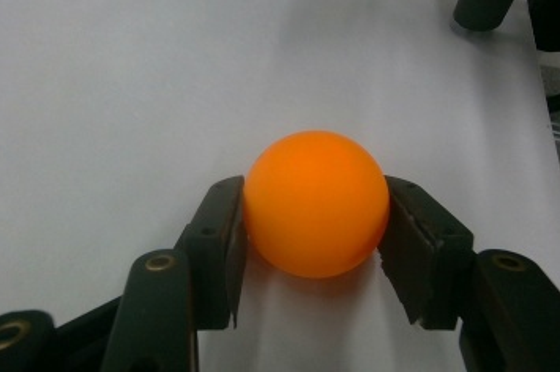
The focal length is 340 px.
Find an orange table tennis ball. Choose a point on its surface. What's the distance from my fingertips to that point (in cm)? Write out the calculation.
Where the fingertips would meet: pixel (306, 205), depth ≈ 11.4 cm
Orange table tennis ball: pixel (316, 191), depth ≈ 7.0 cm
Forward = object depth − fingertip depth = 7.0 − 11.4 = -4.4 cm
Right of the fingertips ≈ -0.2 cm
Down from the fingertips ≈ -0.6 cm
Total distance = √(forward² + right² + down²) = √((-4.4)² + (-0.2)² + (-0.6)²) = 4.4 cm
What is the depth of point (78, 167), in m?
0.118
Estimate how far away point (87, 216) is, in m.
0.110
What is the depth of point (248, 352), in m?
0.094
